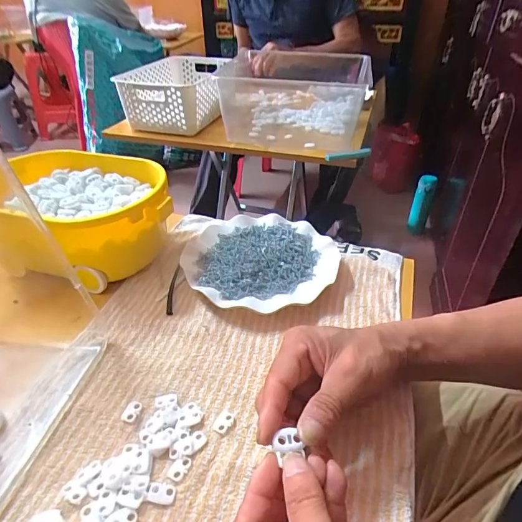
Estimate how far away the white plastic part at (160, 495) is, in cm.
27.3
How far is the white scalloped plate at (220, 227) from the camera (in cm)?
48.4
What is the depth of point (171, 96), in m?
0.904
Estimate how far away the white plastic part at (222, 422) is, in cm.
31.6
